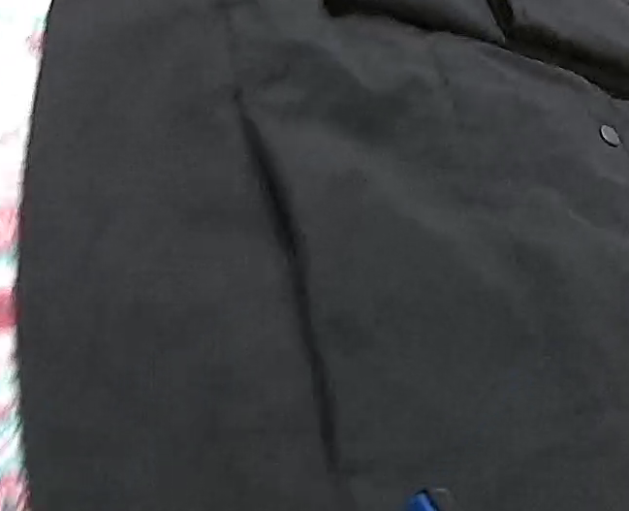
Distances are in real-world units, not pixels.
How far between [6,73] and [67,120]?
2.14 inches

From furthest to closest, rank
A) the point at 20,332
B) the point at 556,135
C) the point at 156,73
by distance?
the point at 556,135 > the point at 156,73 > the point at 20,332

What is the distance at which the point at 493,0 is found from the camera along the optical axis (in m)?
0.34

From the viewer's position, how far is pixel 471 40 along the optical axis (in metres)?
0.33

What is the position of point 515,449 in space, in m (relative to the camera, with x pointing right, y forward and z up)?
(0.065, 0.174, -0.058)

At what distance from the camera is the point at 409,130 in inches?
9.73

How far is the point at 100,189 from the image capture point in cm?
18.0

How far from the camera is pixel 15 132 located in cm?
19.9

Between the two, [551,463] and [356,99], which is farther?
[356,99]

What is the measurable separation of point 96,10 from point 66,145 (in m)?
0.08

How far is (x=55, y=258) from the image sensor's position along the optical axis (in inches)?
6.49

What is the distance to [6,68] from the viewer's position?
21.7 centimetres

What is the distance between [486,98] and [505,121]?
0.02 metres

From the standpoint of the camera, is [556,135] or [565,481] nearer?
[565,481]

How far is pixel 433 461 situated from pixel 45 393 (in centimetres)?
11.1

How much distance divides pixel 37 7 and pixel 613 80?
1.157 ft

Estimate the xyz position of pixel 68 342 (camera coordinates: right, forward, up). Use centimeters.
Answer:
(-6.8, 15.3, -2.3)

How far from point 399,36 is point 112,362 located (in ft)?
0.73

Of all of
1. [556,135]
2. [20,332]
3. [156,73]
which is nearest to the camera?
[20,332]

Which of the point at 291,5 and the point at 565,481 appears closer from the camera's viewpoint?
the point at 565,481

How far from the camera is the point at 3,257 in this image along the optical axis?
0.17m

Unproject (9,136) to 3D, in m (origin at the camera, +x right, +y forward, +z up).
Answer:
(-0.111, 0.198, 0.048)

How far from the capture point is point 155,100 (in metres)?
0.21
